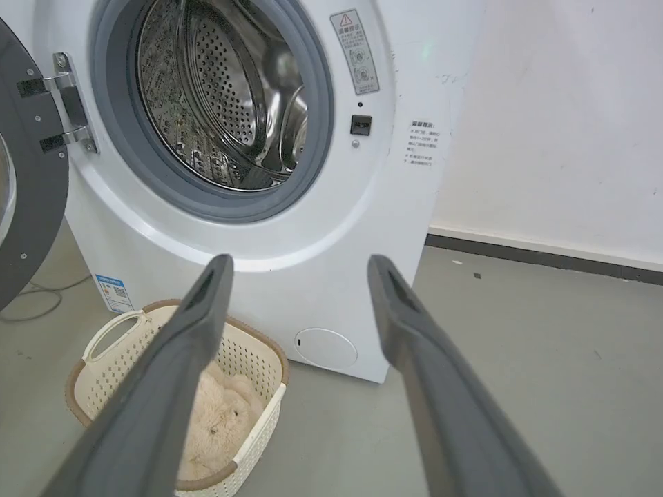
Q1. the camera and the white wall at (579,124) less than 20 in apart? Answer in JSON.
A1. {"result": false}

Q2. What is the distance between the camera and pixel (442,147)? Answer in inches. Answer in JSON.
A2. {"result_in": 14.2}

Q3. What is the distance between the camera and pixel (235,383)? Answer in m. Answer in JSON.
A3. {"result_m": 0.532}

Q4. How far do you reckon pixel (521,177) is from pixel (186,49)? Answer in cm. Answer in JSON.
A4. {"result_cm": 81.5}

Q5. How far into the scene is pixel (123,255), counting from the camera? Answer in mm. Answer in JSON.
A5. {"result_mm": 571}

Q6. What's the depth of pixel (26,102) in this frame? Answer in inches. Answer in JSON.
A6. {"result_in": 14.6}

